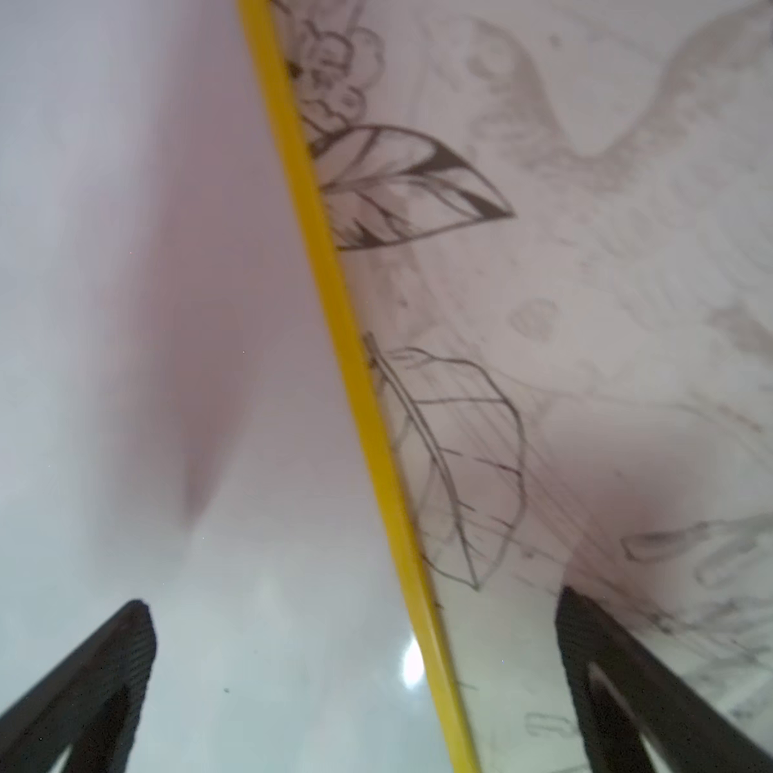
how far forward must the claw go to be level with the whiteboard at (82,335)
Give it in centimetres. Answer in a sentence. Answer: In the gripper's forward direction, the gap from the tips to the whiteboard at (82,335) measures 4.5 cm.
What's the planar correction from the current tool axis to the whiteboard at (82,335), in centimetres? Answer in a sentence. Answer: The in-plane displacement from the gripper axis to the whiteboard at (82,335) amounts to 7.3 cm left and 4.6 cm up.
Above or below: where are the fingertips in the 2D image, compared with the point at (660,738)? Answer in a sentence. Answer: The fingertips appear above the point at (660,738) in the 2D image.
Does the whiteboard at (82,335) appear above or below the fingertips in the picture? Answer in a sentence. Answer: In the picture, the whiteboard at (82,335) is above the fingertips.
